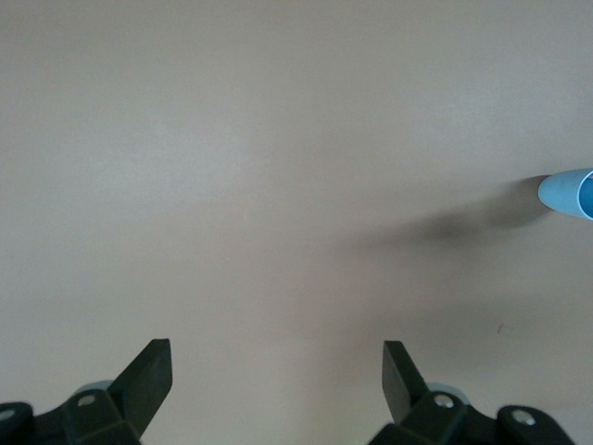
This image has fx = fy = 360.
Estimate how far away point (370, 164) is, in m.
0.596
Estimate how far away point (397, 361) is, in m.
0.131
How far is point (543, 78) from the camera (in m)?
0.575
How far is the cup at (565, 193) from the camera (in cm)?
55.7
